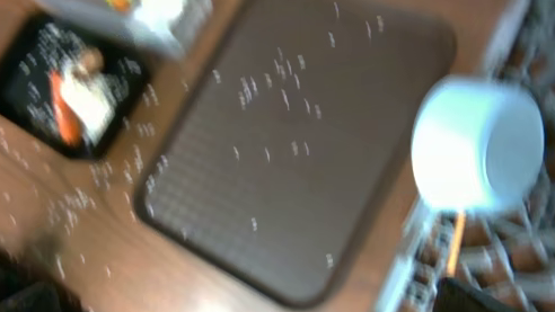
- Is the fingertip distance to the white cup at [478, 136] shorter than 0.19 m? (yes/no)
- no
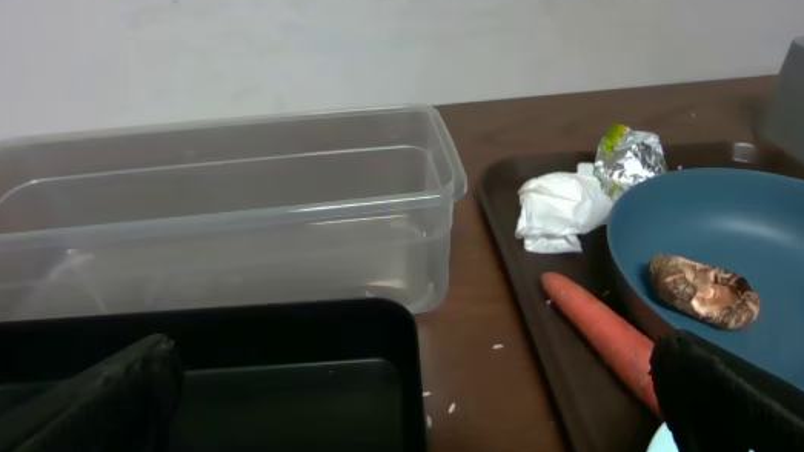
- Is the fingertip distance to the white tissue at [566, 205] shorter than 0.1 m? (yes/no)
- no
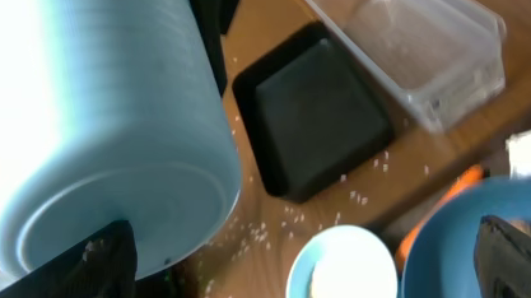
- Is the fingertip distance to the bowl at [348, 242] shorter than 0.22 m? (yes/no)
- no
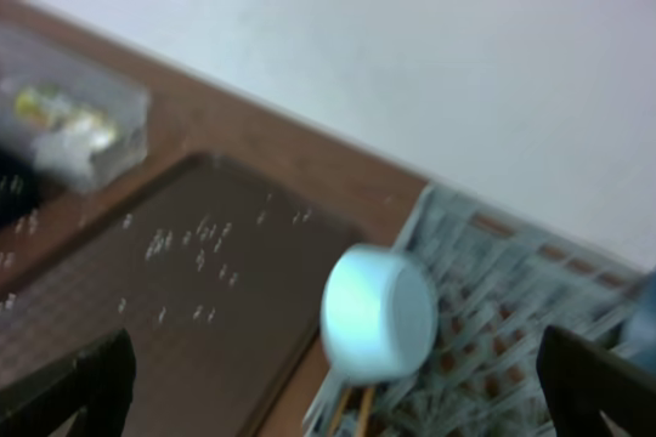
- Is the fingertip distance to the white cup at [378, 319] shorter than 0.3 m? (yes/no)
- yes
